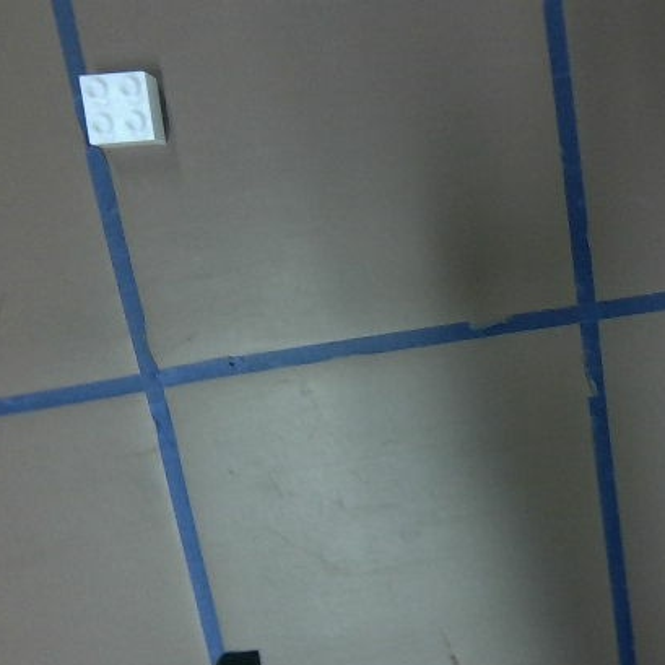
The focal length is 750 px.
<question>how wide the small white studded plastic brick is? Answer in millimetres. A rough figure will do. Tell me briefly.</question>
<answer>It's about 35 millimeters across.</answer>
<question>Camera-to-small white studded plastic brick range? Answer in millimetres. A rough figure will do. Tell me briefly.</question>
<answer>Close to 368 millimeters.</answer>
